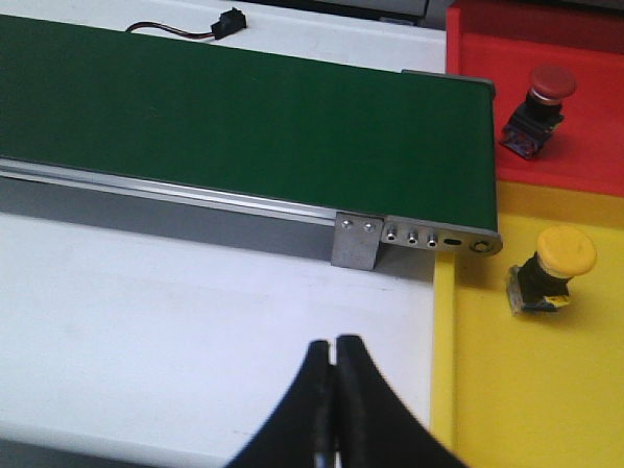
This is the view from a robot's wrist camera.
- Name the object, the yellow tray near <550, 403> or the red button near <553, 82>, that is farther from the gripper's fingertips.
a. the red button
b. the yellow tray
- a
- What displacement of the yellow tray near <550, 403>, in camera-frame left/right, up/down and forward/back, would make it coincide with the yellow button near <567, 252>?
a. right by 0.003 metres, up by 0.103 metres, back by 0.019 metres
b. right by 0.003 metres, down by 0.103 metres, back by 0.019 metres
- a
